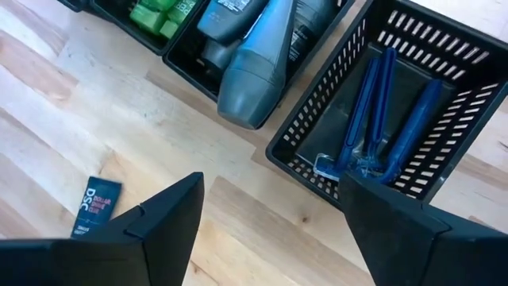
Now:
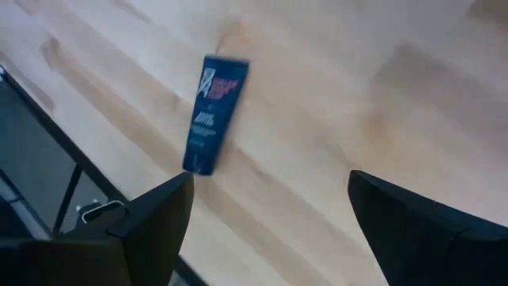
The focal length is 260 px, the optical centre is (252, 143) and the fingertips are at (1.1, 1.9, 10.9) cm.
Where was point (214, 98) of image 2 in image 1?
[93, 212]
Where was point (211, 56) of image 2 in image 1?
[94, 176]
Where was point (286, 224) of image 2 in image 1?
out of view
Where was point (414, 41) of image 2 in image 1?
[224, 175]
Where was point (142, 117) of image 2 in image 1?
[32, 227]
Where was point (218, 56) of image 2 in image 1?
[100, 177]
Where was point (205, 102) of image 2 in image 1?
[85, 214]
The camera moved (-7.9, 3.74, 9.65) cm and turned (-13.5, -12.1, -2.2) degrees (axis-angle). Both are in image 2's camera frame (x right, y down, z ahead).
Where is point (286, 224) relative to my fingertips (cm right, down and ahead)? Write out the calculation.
Match in image 1: out of view, so can't triangulate
Depth by eye ≈ 22.0 cm
Right of the camera = (x - centre x) × depth / focal length = (286 - 252) × 22.0 / 260 = 2.9 cm
Down from the camera = (y - centre y) × depth / focal length = (224 - 143) × 22.0 / 260 = 6.9 cm
Offset = (right, down, depth) - fingertips = (2.9, 6.9, 22.0) - (1.1, 1.9, 10.9) = (1.8, 5.0, 11.1) cm
Would the fingertips close on that exact spot? no
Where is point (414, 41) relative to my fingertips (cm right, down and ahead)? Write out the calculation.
Match in image 1: (224, 175)
Lens distortion: small
With the camera's turn undone = (224, 175) rotated by (13.5, 12.1, 2.2) degrees = (279, 113)
Disparity in x = 279 - 414 = -135 px
Pixels from centre = 279 - 252 = 27 px
Depth = (focal length × move right - pixels from centre × move ahead) / disparity = (260 × (-7.9) - 27 × 9.65) / (-135) = (-2054 - 260.55) / (-135) = -2314.55 / (-135) = 17.1 cm
Right of the camera ≈ 10.9 cm
Down from the camera ≈ -6.8 cm
Offset = (right, down, depth) - fingertips = (10.9, -6.8, 17.1) - (1.1, 1.9, 10.9) = (9.8, -8.7, 6.2) cm
Would the fingertips close on that exact spot? no
